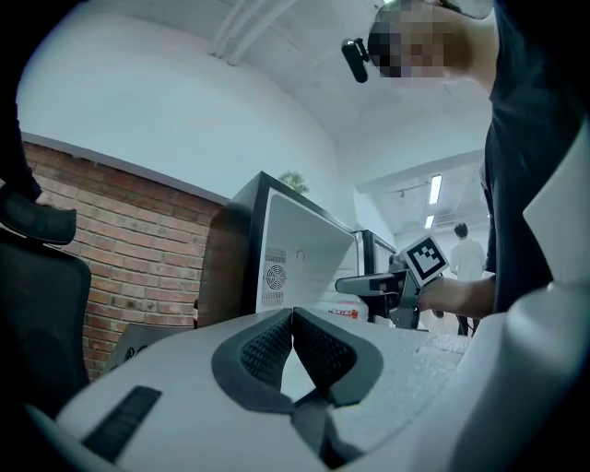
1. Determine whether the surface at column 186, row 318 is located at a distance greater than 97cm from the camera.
No
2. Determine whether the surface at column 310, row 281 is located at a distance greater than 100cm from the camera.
No
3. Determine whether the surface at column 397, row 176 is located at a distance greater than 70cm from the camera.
Yes
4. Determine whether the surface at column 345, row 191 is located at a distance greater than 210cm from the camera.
No
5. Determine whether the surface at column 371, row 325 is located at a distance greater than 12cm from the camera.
No
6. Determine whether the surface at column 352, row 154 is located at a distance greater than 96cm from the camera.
Yes
